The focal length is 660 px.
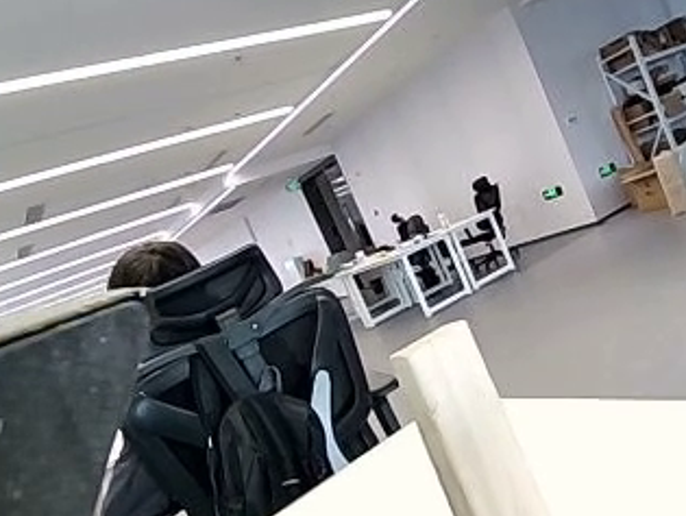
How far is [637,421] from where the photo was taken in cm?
64.8

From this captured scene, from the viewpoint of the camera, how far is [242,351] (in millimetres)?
1332

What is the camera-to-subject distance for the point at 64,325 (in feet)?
0.26

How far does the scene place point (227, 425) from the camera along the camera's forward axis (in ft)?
4.19

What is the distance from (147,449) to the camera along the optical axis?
1.30 metres
